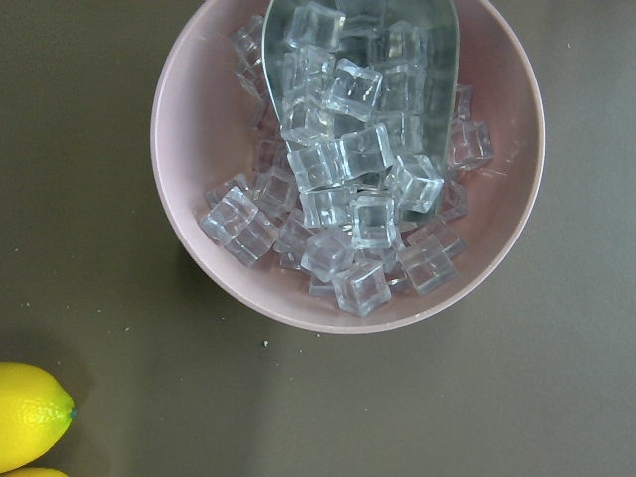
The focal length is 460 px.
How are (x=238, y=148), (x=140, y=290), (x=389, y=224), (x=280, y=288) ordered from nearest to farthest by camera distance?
(x=389, y=224), (x=280, y=288), (x=238, y=148), (x=140, y=290)

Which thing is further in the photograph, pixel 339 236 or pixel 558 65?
pixel 558 65

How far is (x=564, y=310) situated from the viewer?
1.073ft

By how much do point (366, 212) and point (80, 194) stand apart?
21.7 centimetres

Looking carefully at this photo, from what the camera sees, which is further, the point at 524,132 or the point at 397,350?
the point at 397,350

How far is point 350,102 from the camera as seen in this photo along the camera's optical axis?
0.239 m

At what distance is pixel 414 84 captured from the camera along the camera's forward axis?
0.243 m

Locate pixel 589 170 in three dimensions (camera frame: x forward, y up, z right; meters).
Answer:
(0.330, 0.048, 0.195)

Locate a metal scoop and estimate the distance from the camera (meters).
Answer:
[437, 60], 0.238 meters

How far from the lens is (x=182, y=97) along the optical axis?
251 millimetres

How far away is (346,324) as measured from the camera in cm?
23.6

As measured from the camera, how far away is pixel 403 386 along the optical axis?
0.326 m

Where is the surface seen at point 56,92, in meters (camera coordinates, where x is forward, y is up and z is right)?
(0.334, 0.105, -0.192)

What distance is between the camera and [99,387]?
0.327m

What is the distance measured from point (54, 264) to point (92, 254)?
29mm

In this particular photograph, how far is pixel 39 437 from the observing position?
28.5cm

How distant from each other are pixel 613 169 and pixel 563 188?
39 millimetres

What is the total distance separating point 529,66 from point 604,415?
0.251 m
